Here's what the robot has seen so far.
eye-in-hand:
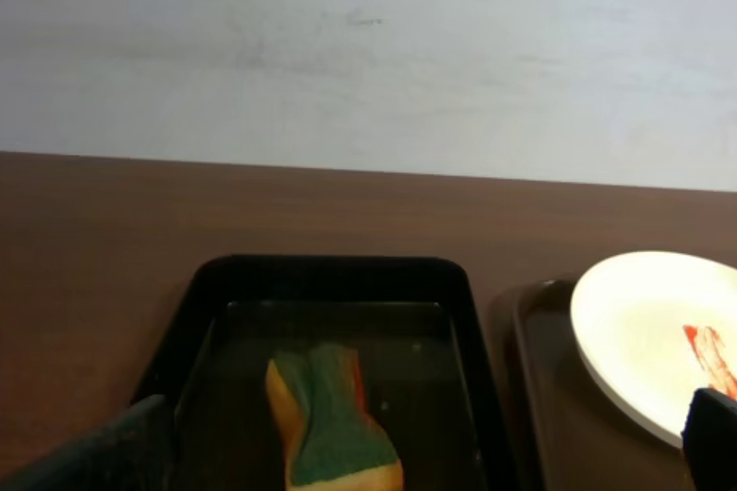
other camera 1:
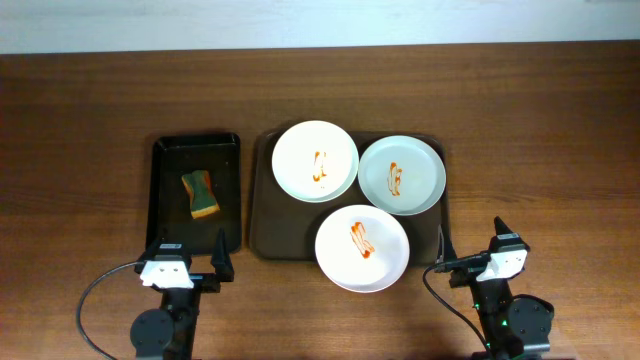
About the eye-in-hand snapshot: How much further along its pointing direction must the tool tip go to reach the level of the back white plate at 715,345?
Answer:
Around 23 cm
